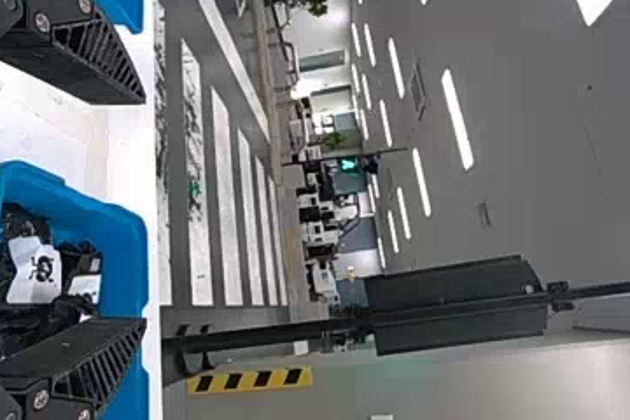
distance camera to the white label @ (x=37, y=282) ... 354 millimetres
the white label @ (x=37, y=282) breadth ... 38 millimetres
length of the white label @ (x=37, y=282) ... 63 millimetres
